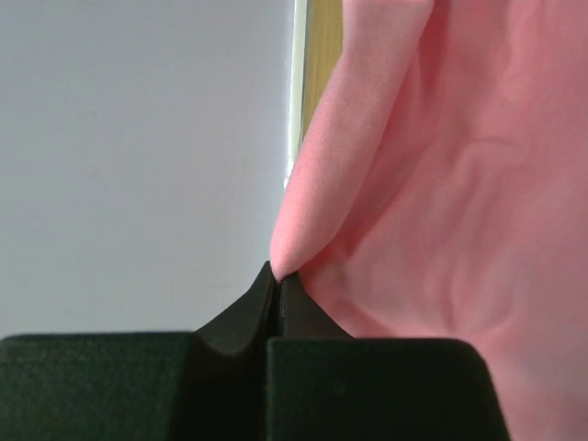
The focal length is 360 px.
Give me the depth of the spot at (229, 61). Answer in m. 0.328 metres
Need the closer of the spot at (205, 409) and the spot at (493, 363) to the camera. the spot at (205, 409)
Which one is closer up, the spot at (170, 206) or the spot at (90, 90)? the spot at (90, 90)
